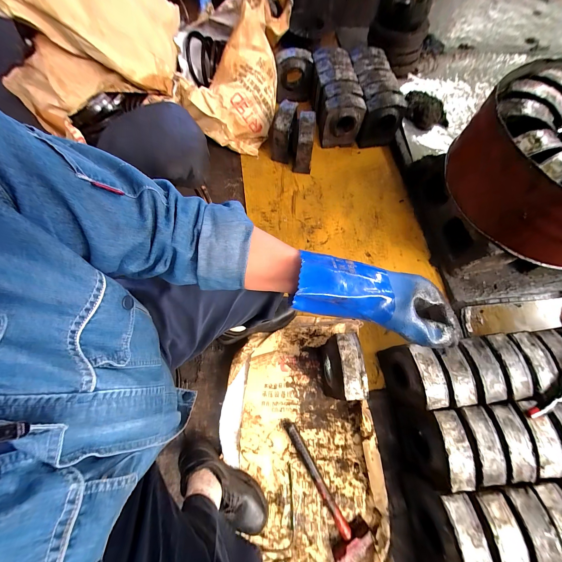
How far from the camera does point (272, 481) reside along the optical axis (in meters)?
0.632

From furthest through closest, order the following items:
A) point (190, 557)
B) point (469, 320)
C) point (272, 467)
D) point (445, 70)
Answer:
point (445, 70)
point (469, 320)
point (272, 467)
point (190, 557)

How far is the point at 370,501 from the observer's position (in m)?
0.615

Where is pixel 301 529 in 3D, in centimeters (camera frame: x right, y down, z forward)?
(5.1, 60.7, 59.3)

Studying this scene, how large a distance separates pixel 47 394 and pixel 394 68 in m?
1.445

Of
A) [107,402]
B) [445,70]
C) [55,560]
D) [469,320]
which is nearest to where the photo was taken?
[55,560]

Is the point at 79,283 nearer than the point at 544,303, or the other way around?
the point at 79,283

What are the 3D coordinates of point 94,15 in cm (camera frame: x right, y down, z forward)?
(-58.5, -83.3, 76.3)

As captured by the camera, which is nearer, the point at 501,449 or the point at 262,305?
the point at 262,305

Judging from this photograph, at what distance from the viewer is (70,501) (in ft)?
0.586

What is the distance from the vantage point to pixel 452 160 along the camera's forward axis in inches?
28.27

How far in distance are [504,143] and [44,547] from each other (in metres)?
0.936

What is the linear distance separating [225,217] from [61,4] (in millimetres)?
1024

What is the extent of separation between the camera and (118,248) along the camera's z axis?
222 millimetres

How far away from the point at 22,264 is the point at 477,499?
0.829 m

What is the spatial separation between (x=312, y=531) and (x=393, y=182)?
110.9 cm

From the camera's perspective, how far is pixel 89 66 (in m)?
0.866

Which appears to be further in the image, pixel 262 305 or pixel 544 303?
pixel 544 303

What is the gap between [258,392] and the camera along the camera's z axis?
0.680 meters

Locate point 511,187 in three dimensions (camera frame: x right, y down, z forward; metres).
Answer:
(0.543, -0.221, 0.574)

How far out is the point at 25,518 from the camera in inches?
6.00

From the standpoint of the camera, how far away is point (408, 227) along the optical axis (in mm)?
902

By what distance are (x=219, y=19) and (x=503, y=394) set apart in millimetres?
1624
